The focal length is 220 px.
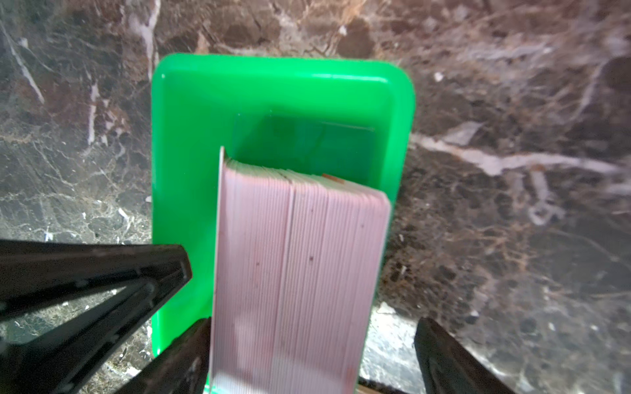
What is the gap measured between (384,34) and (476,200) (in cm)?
7.9

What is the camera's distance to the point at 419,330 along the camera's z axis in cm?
9.2

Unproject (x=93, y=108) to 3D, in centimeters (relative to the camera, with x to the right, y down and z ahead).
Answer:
(-15.3, -6.2, 15.4)

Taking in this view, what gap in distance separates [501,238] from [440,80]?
6.8cm

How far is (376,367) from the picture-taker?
118mm

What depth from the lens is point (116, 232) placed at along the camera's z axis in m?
0.16

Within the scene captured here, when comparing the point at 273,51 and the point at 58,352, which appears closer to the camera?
the point at 58,352

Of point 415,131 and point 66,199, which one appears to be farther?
point 66,199

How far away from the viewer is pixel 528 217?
9.1 cm

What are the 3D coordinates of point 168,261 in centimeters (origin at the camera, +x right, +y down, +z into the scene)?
(-5.5, 2.1, 8.4)

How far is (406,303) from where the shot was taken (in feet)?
0.36

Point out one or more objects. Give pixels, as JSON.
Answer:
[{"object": "cards", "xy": [293, 273]}]

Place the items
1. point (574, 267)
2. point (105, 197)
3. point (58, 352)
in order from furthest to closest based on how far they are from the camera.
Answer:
point (105, 197) > point (574, 267) > point (58, 352)

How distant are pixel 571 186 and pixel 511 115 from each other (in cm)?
3.4

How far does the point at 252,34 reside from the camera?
115 mm

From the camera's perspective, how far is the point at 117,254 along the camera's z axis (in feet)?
0.24

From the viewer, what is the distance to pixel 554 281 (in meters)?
0.09

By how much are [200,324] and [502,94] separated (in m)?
0.15
